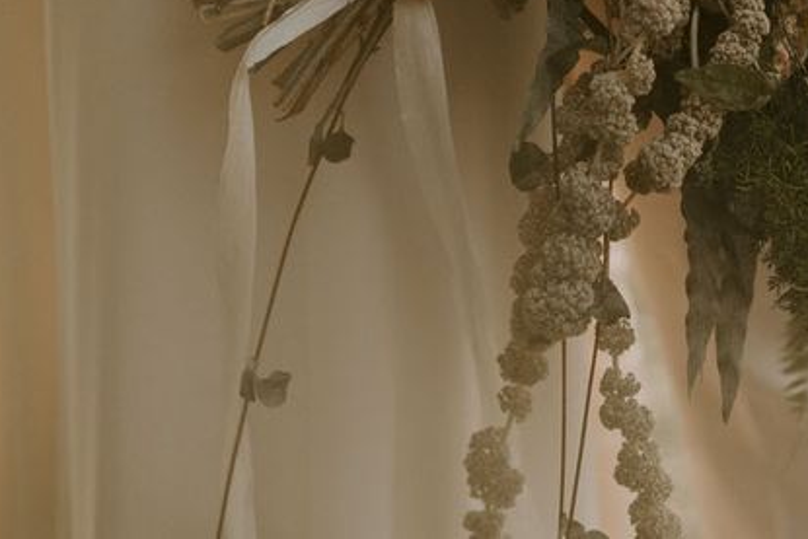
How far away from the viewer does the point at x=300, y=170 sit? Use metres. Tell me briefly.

The distance between the lens and the point at x=300, y=170 is 1.498 metres.

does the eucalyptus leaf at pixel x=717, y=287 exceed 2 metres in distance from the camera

no

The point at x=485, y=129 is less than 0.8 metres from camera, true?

no

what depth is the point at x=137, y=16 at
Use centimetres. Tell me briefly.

The point at x=137, y=16 is at a depth of 149.7 centimetres.

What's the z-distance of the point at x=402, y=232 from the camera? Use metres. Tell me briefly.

The z-distance from the camera to the point at x=402, y=232 is 1.500 metres.

